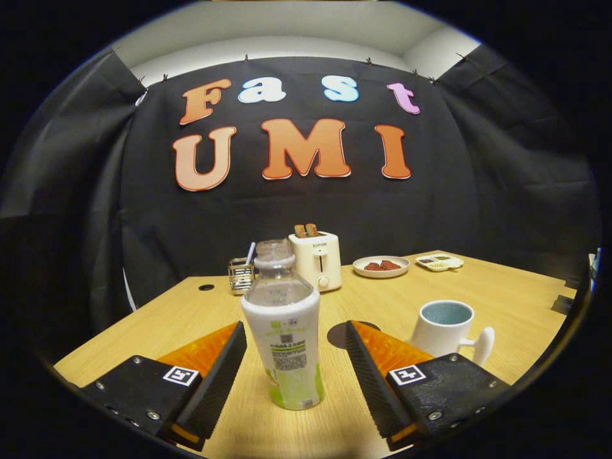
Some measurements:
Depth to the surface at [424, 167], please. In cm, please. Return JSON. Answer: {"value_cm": 82.7}
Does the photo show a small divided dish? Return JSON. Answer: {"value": true}
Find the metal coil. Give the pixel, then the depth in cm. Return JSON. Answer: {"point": null, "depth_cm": null}
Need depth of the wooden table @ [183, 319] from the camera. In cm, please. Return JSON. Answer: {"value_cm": 36.6}
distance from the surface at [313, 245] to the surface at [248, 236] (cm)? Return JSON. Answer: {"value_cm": 35.4}
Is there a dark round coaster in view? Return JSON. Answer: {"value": true}
